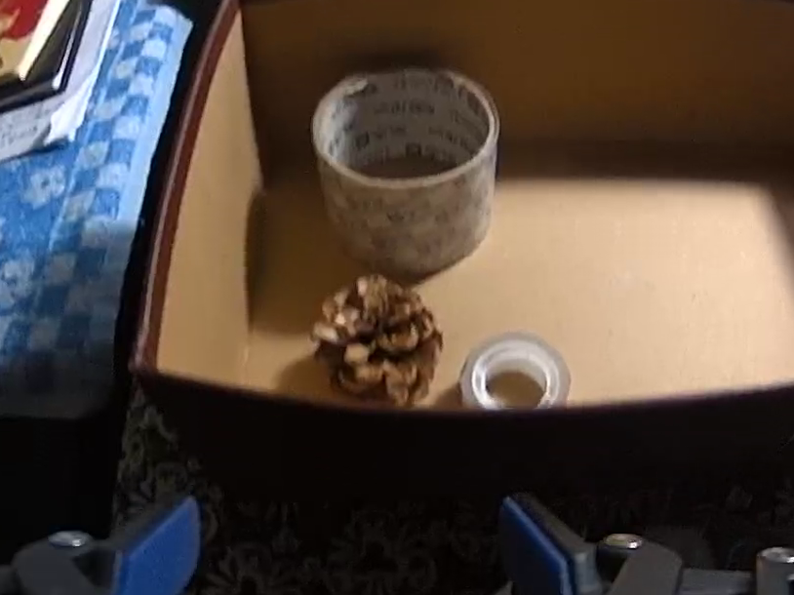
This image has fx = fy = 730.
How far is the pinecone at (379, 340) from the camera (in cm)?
27.7
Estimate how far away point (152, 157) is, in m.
0.414
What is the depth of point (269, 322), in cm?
31.9
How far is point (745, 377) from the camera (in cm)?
28.4
